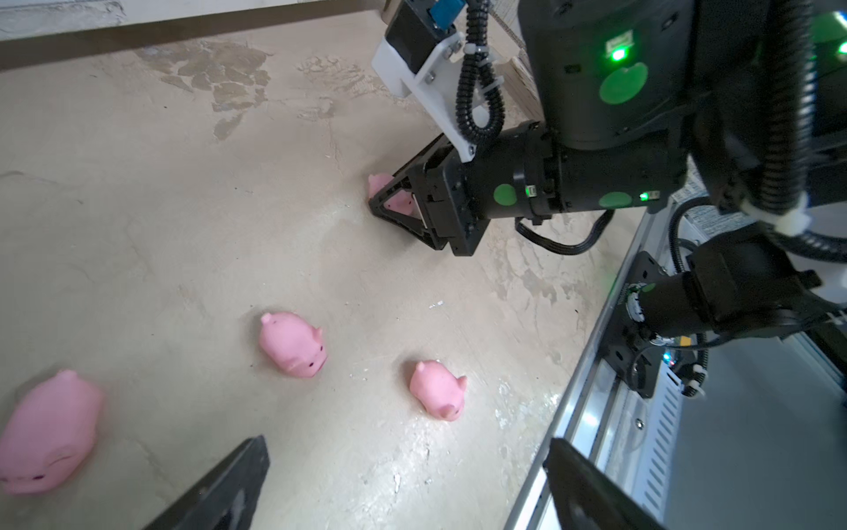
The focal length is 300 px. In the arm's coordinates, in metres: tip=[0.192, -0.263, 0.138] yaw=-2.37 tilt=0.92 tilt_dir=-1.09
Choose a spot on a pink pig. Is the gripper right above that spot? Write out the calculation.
Pink pig: pixel (289, 339)
Spot straight below the gripper: (337, 407)
Gap right in the image ≈ -0.037 m
Gap up in the image ≈ 0.039 m
Image right, in the arm's axes = (cos(yaw), sin(yaw)) = (cos(-2.37), sin(-2.37)) = (-0.717, -0.697)
Image up, in the arm's axes = (-sin(yaw), cos(yaw)) = (0.697, -0.717)
Move = gap right · image right + gap up · image up = -0.037 · (-0.717, -0.697) + 0.039 · (0.697, -0.717) = (0.054, -0.002) m
Target = tip + move = (0.192, -0.263) + (0.054, -0.002) = (0.246, -0.265) m
Distance to move = √(0.054² + (-0.002)²) = 0.054 m
Lined up (within 0.02 m)? 0.054 ≥ 0.02, so no
